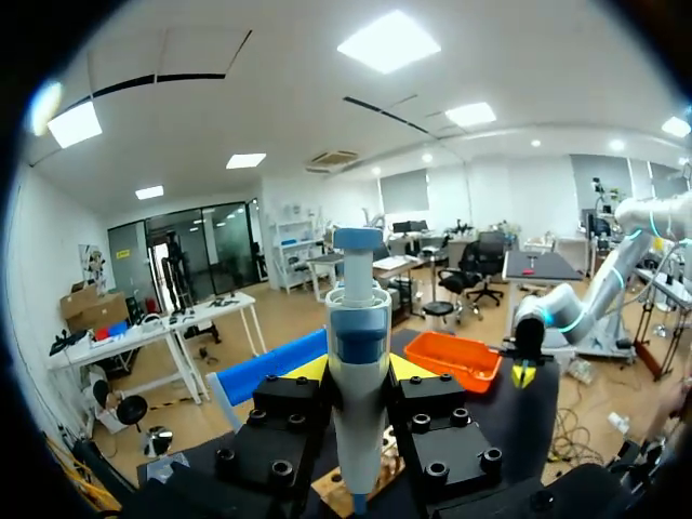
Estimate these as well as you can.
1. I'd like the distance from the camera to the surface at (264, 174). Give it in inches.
172.2 in.
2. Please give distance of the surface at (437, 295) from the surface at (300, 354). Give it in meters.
3.261 m.
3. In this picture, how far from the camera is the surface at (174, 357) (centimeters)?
129.2 cm.
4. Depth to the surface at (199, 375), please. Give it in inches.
68.6 in.
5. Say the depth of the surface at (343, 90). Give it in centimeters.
176.5 cm.
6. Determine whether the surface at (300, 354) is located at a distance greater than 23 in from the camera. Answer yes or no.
No.
